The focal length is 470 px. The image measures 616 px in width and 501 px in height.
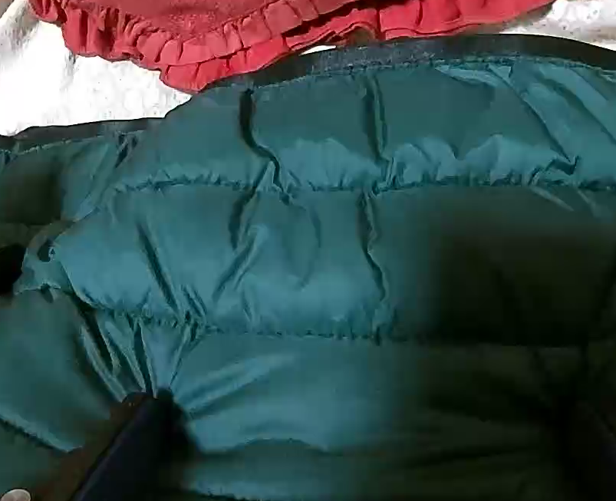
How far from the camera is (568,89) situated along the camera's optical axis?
0.130 meters

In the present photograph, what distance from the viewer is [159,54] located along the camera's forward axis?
25.7cm

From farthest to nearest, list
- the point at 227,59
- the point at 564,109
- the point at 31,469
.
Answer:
the point at 227,59, the point at 564,109, the point at 31,469

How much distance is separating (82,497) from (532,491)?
0.295ft

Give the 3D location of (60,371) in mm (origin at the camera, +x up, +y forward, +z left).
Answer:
(-32, 114, 69)

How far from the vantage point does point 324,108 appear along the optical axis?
0.463ft

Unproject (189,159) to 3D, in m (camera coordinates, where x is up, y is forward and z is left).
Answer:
(0.028, 0.141, 0.037)

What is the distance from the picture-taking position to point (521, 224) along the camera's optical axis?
10.9cm

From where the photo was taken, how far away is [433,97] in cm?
13.5

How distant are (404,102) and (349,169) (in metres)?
0.030

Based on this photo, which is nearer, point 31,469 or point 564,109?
point 31,469

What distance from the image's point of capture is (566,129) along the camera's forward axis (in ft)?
0.405

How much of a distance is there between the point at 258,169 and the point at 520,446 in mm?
100

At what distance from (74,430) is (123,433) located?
0.025 meters

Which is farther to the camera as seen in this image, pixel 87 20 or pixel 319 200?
pixel 87 20

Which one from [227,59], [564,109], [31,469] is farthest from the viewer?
[227,59]

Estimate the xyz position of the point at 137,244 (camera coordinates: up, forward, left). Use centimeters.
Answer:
(0.2, 12.6, 4.8)

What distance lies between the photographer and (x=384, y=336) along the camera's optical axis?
0.104 metres

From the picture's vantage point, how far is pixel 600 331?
0.098 m

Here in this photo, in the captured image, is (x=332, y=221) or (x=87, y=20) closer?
(x=332, y=221)

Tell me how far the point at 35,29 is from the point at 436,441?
0.404 meters

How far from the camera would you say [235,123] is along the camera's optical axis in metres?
0.144

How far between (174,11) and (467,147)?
19.2cm
